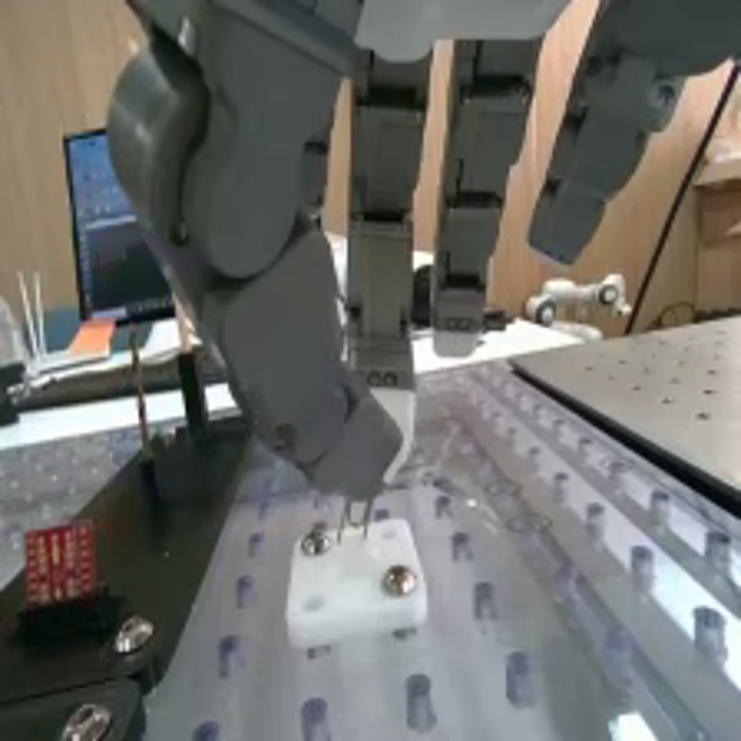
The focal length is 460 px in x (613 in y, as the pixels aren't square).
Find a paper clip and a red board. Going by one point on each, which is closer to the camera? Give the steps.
Paper clip: pixel (355, 517), depth ≈ 16.8 cm
Red board: pixel (61, 564), depth ≈ 13.5 cm
Compare the depths: 13.5 < 16.8
Closer to the camera: red board
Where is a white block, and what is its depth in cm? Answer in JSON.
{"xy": [355, 600], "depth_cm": 12.7}
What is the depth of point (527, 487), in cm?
18.3
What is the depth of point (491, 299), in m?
2.592
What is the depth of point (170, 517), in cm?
18.9
